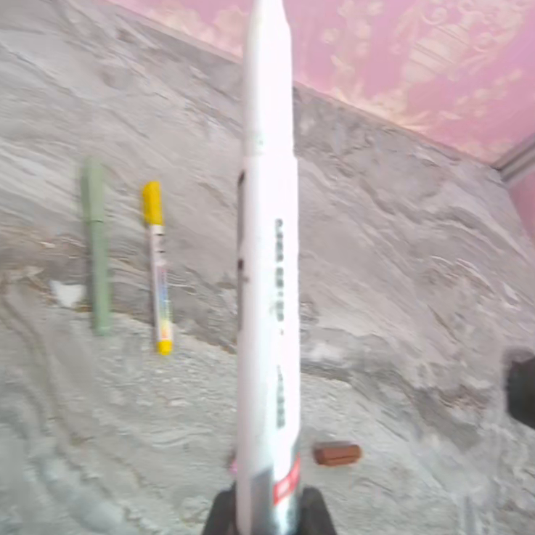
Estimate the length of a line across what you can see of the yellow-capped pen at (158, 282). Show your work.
Real size ~ 13.8 cm
Edges: (149, 182), (166, 354)
Size in pixels = sqrt((166 - 149)**2 + (354 - 182)**2) = 173 px
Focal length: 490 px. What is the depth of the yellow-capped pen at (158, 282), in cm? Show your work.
Depth = focal length * real size / size in pixels = 490 * 13.8 / 173 = 39.1 cm
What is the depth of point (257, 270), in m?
0.080
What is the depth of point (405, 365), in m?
0.490
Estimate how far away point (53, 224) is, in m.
0.357
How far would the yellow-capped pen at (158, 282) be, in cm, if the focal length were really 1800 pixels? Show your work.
Depth = focal length * real size / size in pixels = 1800 * 13.8 / 173 = 143.6 cm
